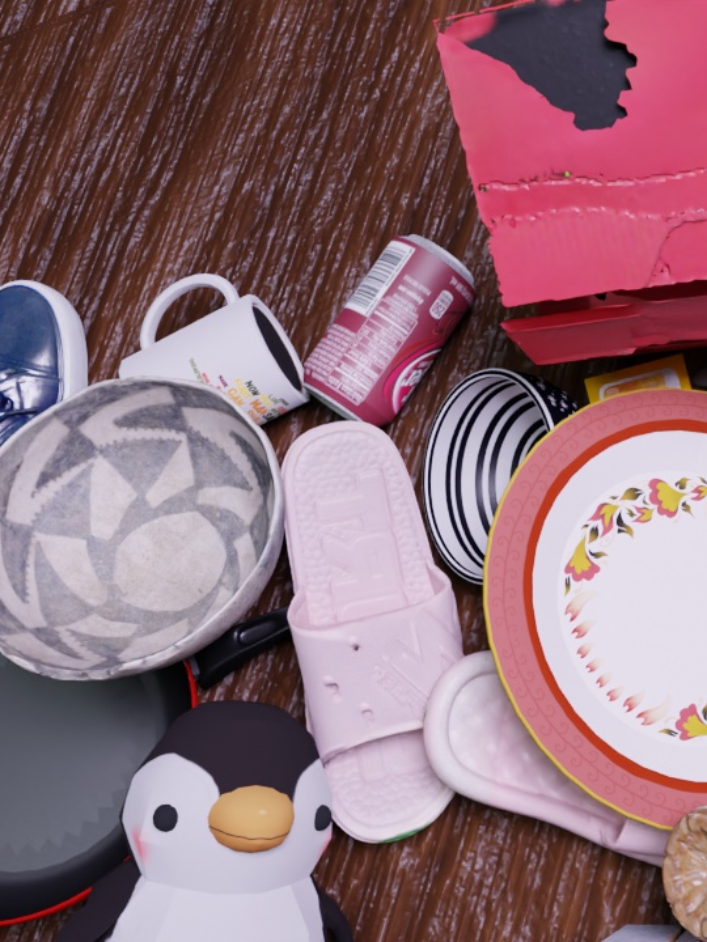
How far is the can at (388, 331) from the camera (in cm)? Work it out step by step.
Opposite edges: (447, 250), (335, 412)
Actual span across the view ≈ 12.1 cm
Span in pixels = √((447 − 335)² + (412 − 250)²) = 197 px
Focal length ≈ 1200 px
Depth = focal length × actual span ÷ span in pixels = 1200 × 12.1 ÷ 197 = 73.7 cm
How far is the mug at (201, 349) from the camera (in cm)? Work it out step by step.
Opposite edges: (139, 339), (308, 396)
Actual span across the view ≈ 11.2 cm
Span in pixels = √((308 − 139)² + (396 − 339)²) = 178 px
Depth = focal length × actual span ÷ span in pixels = 1200 × 11.2 ÷ 178 = 75.5 cm
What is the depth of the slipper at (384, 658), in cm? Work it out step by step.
Opposite edges: (336, 422), (410, 836)
Actual span across the view ≈ 23.5 cm
Span in pixels = √((410 − 336)² + (836 − 422)²) = 421 px
Depth = focal length × actual span ÷ span in pixels = 1200 × 23.5 ÷ 421 = 67.0 cm
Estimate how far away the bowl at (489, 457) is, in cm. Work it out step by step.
Opposite edges: (539, 376), (439, 558)
Actual span across the view ≈ 11.8 cm
Span in pixels = √((539 − 439)² + (558 − 376)²) = 208 px
Depth = focal length × actual span ÷ span in pixels = 1200 × 11.8 ÷ 208 = 68.1 cm
